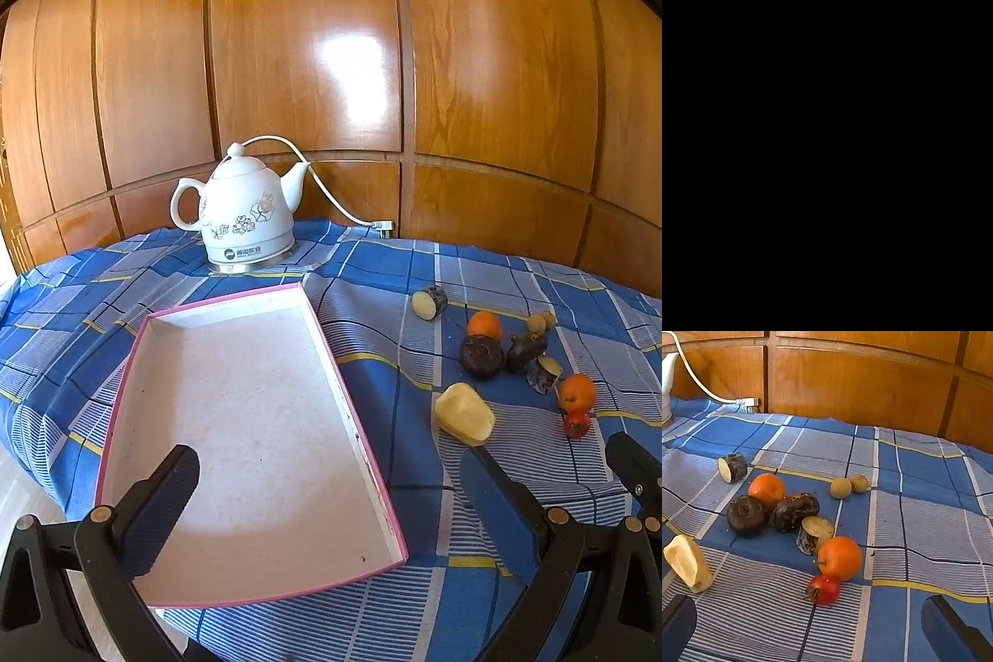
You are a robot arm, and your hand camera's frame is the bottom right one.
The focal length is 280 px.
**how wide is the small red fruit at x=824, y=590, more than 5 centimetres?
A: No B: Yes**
A

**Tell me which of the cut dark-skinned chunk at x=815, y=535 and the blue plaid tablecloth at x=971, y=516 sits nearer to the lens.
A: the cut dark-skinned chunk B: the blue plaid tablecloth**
A

